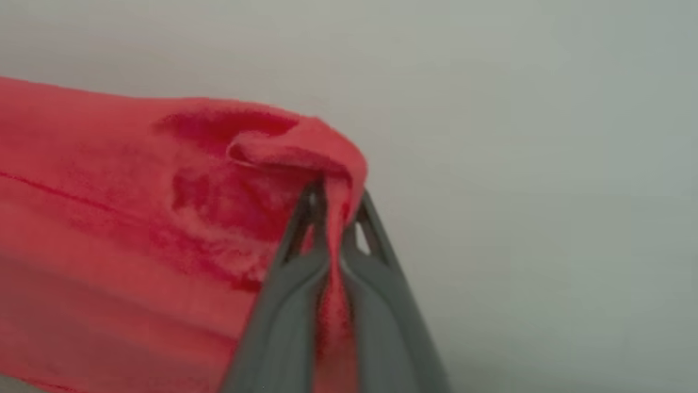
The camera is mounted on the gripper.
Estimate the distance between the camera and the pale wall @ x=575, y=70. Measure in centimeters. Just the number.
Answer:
25.0
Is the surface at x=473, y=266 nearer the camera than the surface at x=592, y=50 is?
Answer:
no
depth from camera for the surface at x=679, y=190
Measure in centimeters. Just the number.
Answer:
26.2
